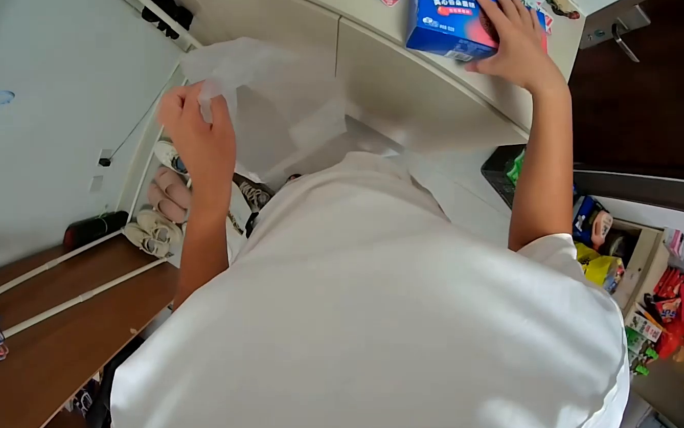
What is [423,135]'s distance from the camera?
1.54 metres

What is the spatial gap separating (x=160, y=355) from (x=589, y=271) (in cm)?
157.8

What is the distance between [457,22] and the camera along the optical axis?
1.158 feet

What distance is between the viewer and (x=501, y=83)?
17.69 inches

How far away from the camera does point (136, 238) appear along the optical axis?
1.32 m

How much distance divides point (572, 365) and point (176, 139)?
1.498ft

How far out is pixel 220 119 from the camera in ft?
1.11

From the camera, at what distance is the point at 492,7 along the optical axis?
325 millimetres

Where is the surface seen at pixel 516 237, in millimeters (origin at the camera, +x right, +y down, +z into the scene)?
(256, 36, 411)

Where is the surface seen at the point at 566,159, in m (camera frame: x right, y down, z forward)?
(0.290, -0.068, 0.328)

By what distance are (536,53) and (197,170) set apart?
1.469ft

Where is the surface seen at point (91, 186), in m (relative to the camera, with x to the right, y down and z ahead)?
(-1.156, -0.113, 1.112)

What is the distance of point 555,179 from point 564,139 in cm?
5.2

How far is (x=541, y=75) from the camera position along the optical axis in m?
0.30

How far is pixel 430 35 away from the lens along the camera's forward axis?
0.38 metres

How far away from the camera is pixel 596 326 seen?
7.17 inches
